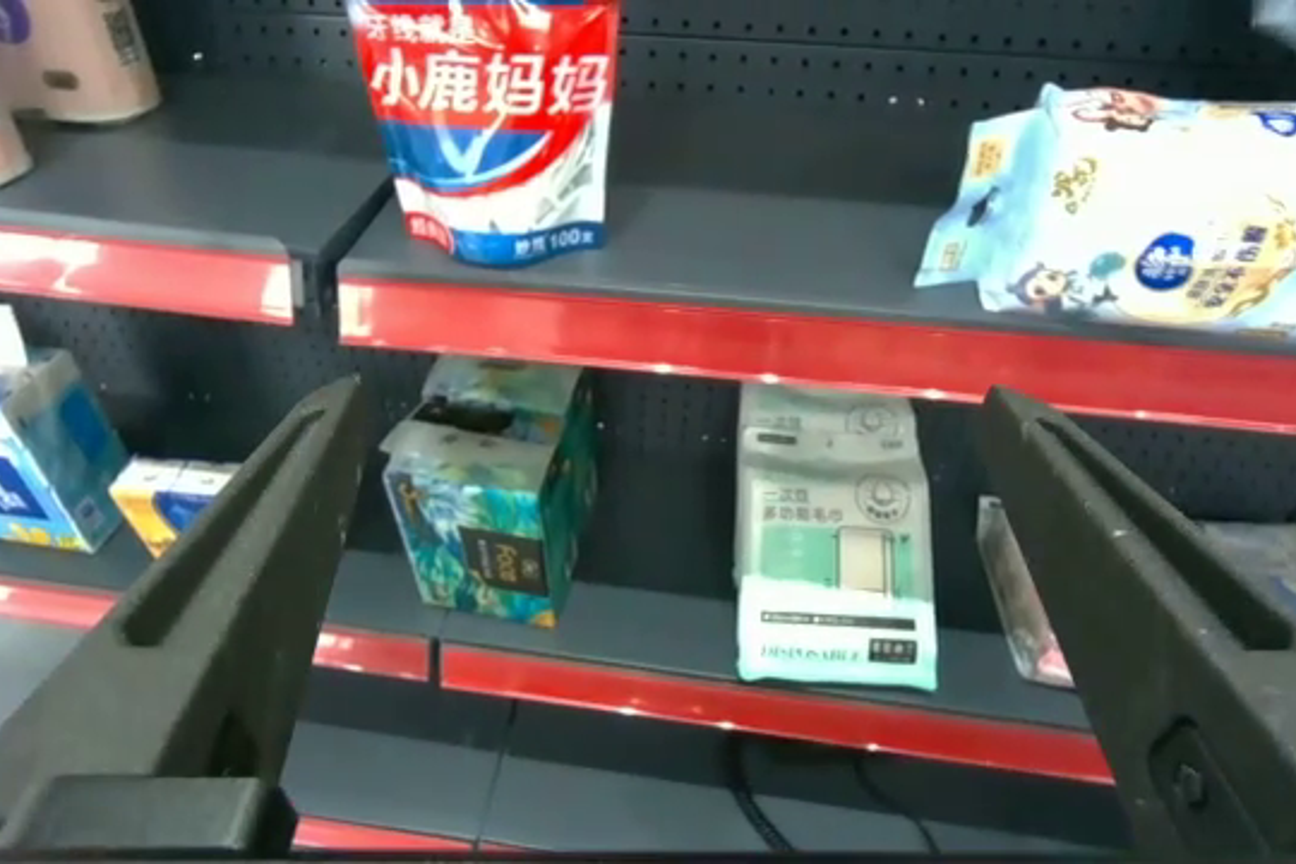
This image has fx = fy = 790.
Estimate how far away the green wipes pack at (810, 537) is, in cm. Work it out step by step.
Actual span ~ 16.9 cm
Opposite edges: (738, 537), (930, 537)
Span in pixels = 930 - 738 = 192 px
Distance = focal length * actual span / span in pixels = 790 * 16.9 / 192 = 69.5 cm
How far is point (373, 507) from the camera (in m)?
0.817
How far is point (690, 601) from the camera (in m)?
0.740
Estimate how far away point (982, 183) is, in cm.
40.5
